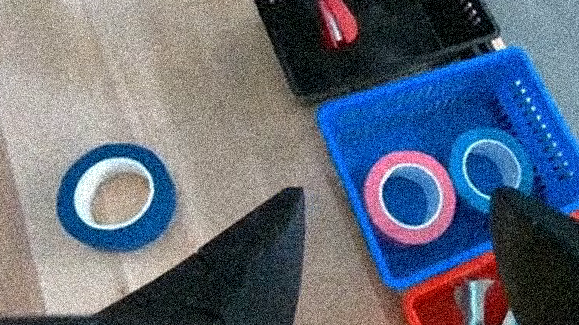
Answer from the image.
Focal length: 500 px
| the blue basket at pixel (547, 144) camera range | 315mm |
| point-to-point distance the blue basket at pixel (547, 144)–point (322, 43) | 176mm |
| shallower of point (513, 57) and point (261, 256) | point (261, 256) |
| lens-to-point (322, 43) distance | 371mm |
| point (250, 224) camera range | 89mm |
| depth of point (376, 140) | 348mm |
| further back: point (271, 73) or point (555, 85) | point (555, 85) |
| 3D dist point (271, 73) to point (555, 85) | 1260mm |
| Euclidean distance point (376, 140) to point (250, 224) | 269mm |
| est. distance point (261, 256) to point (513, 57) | 299mm |
